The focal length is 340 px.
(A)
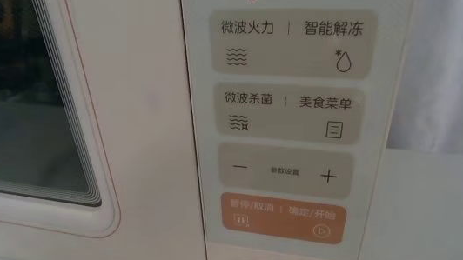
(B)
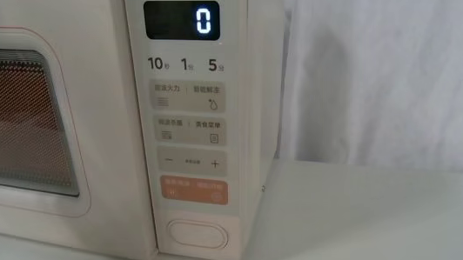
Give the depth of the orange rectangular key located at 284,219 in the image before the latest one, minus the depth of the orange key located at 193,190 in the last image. -0.126 m
